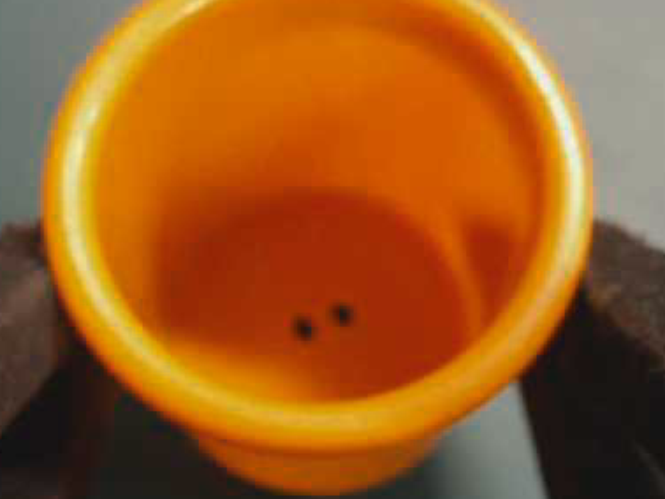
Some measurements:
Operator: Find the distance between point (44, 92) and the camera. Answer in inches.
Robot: Somewhere near 7.3 inches.
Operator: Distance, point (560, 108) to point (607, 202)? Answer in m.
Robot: ~0.069 metres
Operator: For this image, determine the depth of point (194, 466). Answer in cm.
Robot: 17.1 centimetres.
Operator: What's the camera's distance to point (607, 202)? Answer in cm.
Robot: It's about 19.4 centimetres away.
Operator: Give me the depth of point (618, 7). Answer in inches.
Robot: The camera is 8.1 inches from point (618, 7).
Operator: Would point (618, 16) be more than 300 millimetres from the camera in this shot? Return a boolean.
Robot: False
